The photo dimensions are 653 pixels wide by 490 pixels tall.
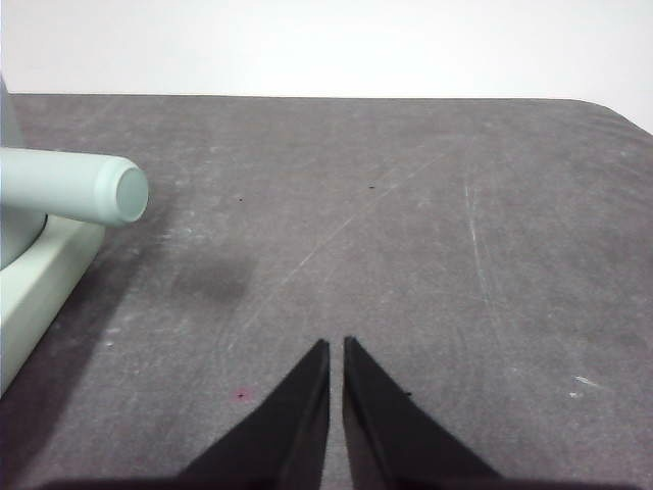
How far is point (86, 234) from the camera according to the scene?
0.948 feet

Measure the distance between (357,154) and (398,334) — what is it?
0.279m

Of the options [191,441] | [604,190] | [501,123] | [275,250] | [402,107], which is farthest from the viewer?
[402,107]

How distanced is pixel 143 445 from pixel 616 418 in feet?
0.798

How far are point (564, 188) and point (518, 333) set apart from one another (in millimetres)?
238

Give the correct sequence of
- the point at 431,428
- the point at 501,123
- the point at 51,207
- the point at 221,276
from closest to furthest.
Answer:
the point at 431,428, the point at 51,207, the point at 221,276, the point at 501,123

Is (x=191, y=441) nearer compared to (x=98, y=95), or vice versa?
(x=191, y=441)

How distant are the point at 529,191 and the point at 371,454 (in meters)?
0.432

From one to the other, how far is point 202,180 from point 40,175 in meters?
0.260

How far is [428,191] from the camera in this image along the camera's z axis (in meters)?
0.451

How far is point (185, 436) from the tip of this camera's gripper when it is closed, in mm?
144

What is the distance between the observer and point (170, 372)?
0.851ft

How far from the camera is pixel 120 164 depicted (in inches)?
7.83

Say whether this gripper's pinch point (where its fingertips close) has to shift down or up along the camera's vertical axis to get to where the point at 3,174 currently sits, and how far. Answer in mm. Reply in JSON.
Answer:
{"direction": "up", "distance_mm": 60}

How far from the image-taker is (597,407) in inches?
9.87

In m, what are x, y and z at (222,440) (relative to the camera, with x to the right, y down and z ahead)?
(-0.018, 0.032, 0.075)

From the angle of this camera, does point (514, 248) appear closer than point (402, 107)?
Yes

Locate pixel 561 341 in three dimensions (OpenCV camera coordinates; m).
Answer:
(0.143, 0.062, 0.291)

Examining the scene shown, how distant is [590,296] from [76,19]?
2.277ft

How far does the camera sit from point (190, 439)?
226 mm

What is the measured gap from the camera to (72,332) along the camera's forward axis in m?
0.281

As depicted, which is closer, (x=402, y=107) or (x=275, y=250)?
(x=275, y=250)

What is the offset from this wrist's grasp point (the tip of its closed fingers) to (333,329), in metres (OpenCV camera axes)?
(-0.002, 0.025, 0.168)

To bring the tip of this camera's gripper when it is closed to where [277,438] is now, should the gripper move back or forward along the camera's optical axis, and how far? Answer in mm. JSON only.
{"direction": "back", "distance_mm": 47}

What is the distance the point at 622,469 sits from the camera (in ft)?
0.727

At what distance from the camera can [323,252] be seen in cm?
36.1

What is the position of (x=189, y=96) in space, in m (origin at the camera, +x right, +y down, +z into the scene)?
(-0.212, -0.214, 0.672)
